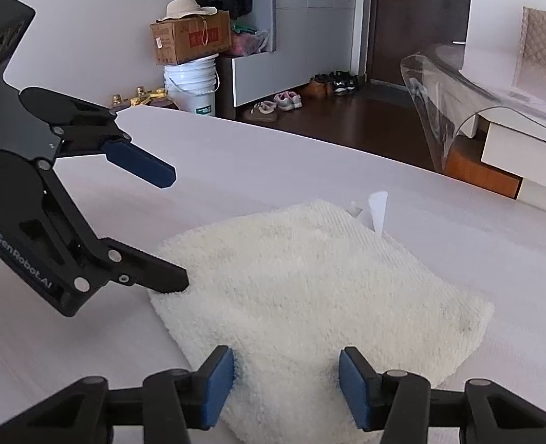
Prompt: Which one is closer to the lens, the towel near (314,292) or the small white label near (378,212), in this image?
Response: The towel

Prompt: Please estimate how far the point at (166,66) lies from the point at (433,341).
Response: 2154 millimetres

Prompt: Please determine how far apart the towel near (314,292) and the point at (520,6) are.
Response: 1760 millimetres

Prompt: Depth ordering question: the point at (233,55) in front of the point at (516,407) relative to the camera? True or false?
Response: False

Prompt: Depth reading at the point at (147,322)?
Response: 196 millimetres

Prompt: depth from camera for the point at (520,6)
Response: 1202 millimetres

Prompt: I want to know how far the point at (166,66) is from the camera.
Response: 1971 millimetres

